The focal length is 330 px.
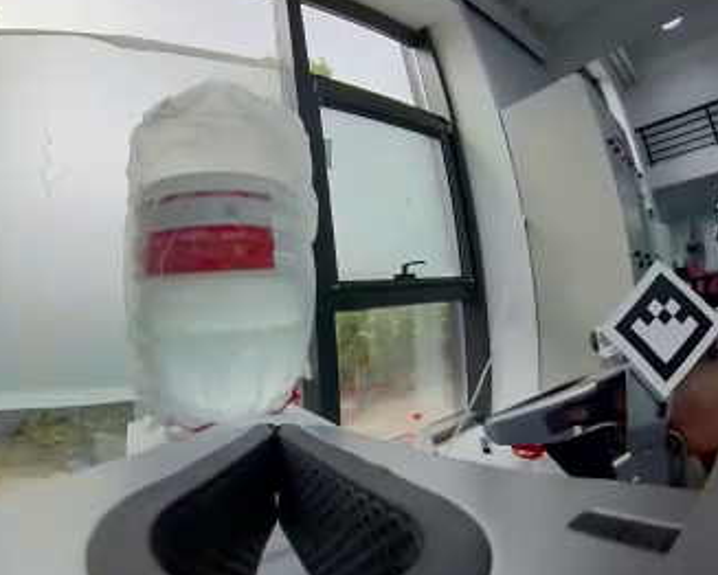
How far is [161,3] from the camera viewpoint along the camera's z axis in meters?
0.83

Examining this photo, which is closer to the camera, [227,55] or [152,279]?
[152,279]

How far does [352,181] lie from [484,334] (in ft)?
3.12

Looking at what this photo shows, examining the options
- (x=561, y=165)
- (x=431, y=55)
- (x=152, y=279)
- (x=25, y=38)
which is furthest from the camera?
(x=431, y=55)

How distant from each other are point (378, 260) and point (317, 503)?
1.21 metres

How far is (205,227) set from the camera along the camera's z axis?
331 millimetres

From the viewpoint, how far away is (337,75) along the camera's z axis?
1298 mm

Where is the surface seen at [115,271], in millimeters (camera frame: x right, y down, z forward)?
(-661, -39, 741)

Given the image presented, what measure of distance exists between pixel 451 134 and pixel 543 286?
850mm

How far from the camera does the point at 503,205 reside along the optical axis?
1.49m

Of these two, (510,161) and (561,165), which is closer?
(561,165)

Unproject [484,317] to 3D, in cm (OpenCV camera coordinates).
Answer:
(59.6, 14.2, 159.9)

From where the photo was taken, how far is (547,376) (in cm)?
137.7

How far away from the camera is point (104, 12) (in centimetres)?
70.0

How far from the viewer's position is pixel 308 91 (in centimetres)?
111.1

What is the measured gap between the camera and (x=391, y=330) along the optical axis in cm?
138.8

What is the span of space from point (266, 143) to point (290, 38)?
1078 millimetres

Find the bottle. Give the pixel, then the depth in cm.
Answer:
(214,279), 33.4 cm
